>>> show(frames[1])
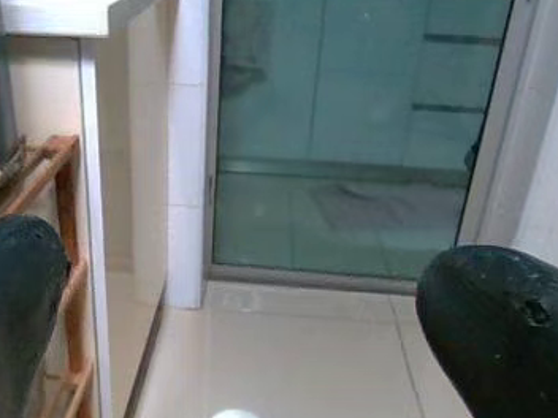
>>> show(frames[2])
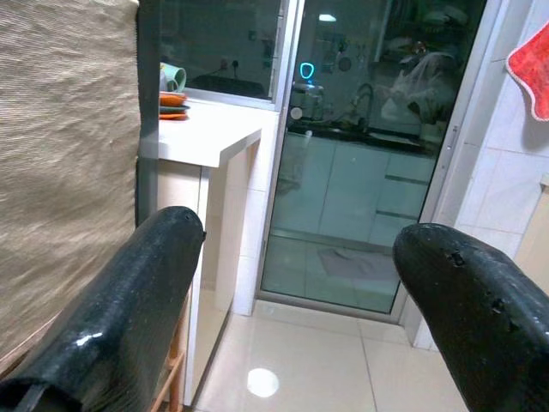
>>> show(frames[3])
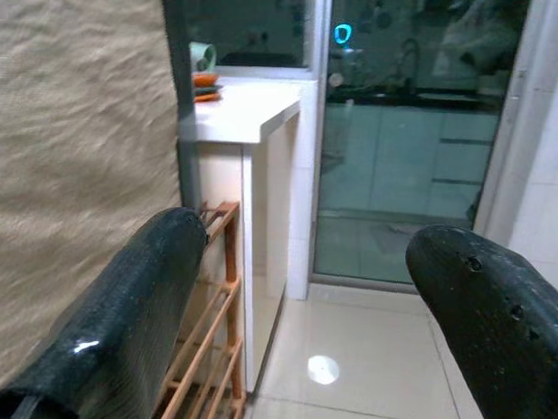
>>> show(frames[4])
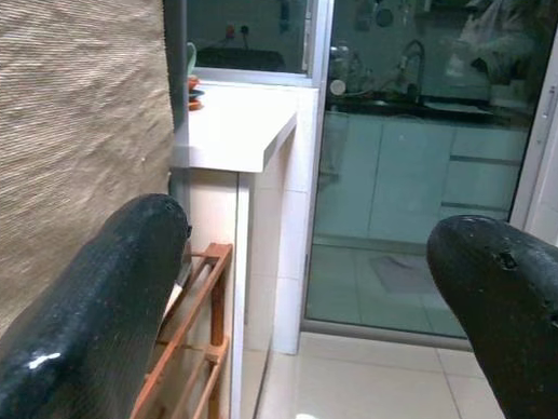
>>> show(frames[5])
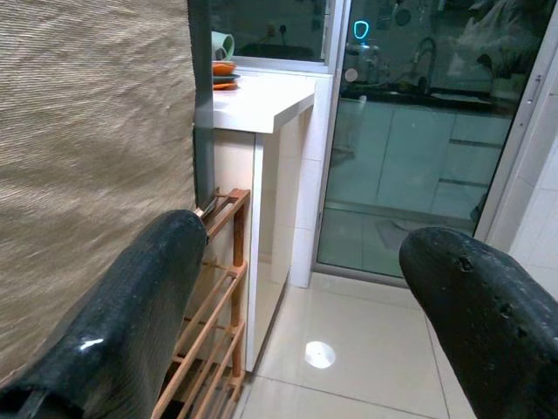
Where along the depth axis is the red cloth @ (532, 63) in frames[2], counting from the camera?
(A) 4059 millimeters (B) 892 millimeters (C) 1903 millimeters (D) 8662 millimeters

(B) 892 millimeters

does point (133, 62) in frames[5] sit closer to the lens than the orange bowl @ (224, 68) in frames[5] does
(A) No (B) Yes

(B) Yes

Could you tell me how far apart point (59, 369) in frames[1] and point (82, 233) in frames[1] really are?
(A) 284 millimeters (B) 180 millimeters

(B) 180 millimeters

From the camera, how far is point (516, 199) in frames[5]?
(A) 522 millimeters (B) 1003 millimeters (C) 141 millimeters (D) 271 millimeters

(B) 1003 millimeters

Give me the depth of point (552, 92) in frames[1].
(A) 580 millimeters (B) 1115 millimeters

(B) 1115 millimeters

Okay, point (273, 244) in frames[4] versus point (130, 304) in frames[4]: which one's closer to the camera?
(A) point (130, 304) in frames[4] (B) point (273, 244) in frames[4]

(A) point (130, 304) in frames[4]

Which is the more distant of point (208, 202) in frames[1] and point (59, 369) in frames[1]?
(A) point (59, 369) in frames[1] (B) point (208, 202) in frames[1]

(B) point (208, 202) in frames[1]

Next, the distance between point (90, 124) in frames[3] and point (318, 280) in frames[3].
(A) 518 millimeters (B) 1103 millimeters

(B) 1103 millimeters

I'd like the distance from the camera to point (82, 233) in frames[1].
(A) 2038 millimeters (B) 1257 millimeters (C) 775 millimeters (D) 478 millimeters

(C) 775 millimeters

